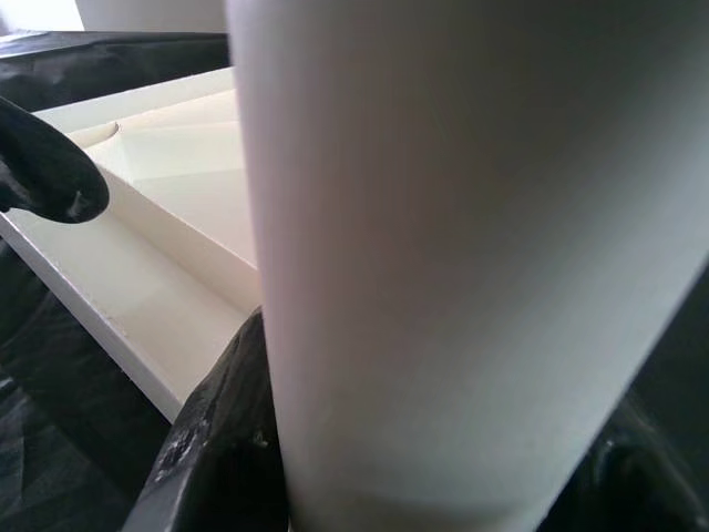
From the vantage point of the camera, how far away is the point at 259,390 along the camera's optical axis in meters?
0.06

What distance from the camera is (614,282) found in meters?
0.05

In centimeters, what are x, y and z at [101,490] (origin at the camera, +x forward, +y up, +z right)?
(15.4, -8.0, -8.8)

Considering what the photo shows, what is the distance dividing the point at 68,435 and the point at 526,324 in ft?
0.61

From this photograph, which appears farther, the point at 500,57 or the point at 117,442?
the point at 117,442

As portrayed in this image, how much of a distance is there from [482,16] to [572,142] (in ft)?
0.05

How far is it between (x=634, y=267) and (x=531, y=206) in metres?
0.02

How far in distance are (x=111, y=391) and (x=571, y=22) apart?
0.21 metres

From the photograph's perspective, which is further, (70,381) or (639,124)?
(70,381)

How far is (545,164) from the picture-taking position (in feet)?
0.14

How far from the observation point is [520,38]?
4.0 centimetres

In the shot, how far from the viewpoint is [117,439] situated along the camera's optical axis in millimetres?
171

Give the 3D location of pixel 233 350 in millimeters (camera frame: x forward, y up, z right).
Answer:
(70, -14, -19)

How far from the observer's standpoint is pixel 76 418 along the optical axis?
6.97 inches

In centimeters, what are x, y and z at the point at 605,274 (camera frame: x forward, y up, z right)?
(5.0, -0.2, 2.8)

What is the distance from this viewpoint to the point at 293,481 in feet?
0.20

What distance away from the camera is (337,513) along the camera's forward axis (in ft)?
0.19

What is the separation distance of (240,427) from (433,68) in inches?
1.92

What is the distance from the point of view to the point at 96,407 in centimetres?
18.1
